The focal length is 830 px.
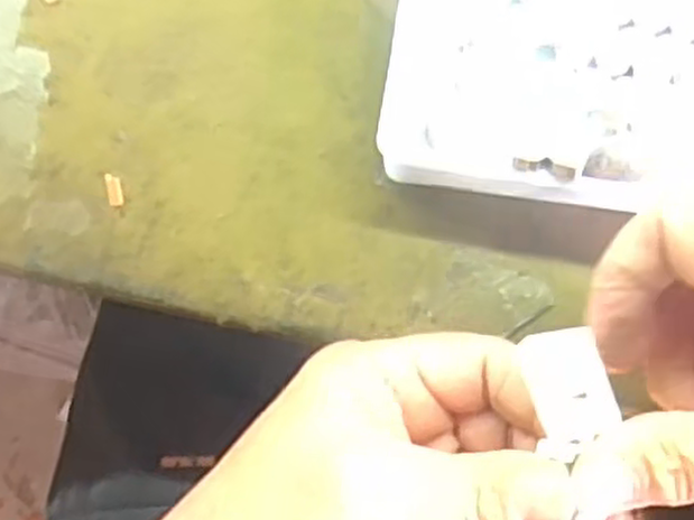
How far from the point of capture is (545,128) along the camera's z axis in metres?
0.241

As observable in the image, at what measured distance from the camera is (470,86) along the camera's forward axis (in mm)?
243

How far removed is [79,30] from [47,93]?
22 mm

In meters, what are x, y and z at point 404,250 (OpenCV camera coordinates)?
(0.019, -0.003, 0.268)

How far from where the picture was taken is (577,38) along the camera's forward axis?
245 mm

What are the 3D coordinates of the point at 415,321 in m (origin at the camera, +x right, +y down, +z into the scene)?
(0.022, 0.020, 0.264)

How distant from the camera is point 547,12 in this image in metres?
0.247

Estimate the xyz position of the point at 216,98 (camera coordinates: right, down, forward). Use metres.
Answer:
(-0.038, -0.050, 0.280)

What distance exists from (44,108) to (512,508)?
0.632ft

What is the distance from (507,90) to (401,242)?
0.192 feet

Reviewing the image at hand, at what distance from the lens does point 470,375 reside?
8.45 inches

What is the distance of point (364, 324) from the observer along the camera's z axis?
264 millimetres

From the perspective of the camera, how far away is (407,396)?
0.700 feet

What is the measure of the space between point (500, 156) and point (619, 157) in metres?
0.035

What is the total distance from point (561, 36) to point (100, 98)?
144 millimetres

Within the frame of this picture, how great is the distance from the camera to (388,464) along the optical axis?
0.617 feet

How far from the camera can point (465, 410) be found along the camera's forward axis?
0.217m

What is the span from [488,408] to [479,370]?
0.013 m
